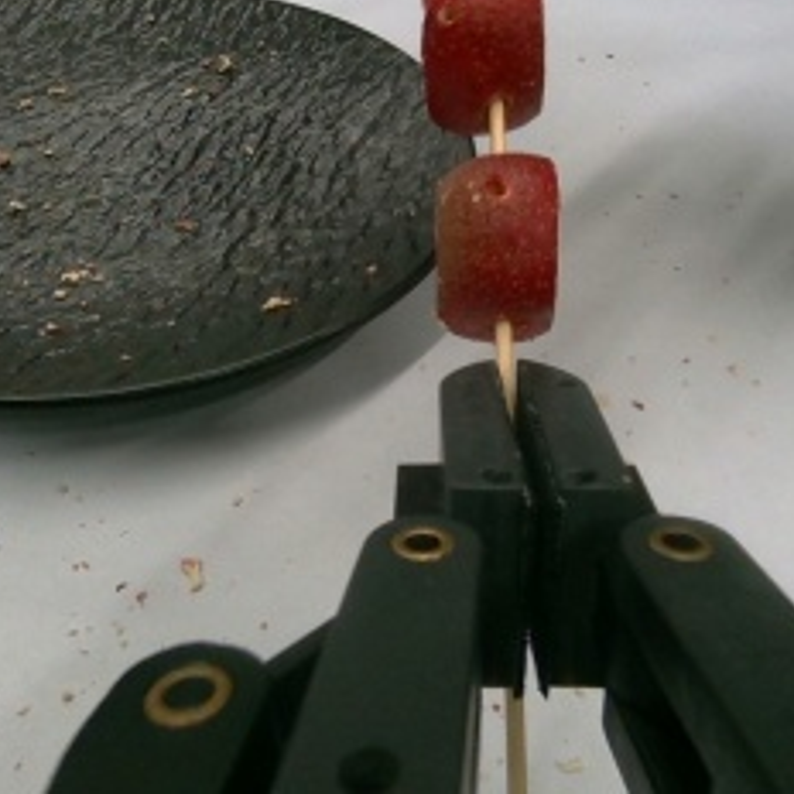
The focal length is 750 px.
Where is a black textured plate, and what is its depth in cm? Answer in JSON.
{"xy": [121, 217], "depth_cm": 21.1}
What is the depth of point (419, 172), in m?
0.223
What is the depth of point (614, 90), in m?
0.312
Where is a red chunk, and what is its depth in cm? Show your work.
Pixel: (497, 203)
Opposite edges: (497, 155), (497, 319)
Apparent size = 319 − 155 = 164 px
Actual size ≈ 2.2 cm
Depth = focal length × actual size / apparent size = 750 × 2.2 / 164 = 10.1 cm
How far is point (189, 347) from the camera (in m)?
0.169
